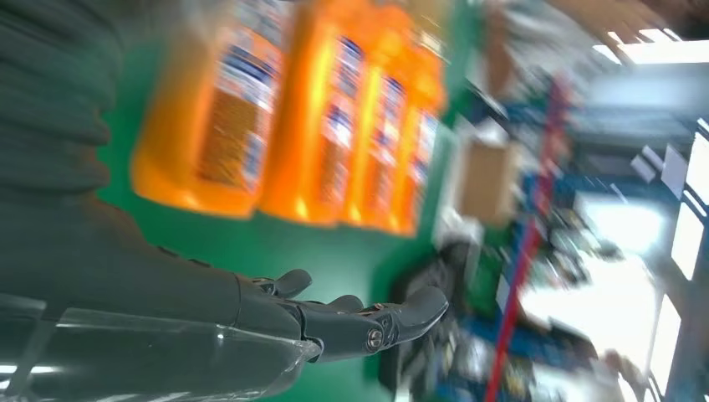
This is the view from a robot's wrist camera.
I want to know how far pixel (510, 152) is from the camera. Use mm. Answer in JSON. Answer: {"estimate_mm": 896}
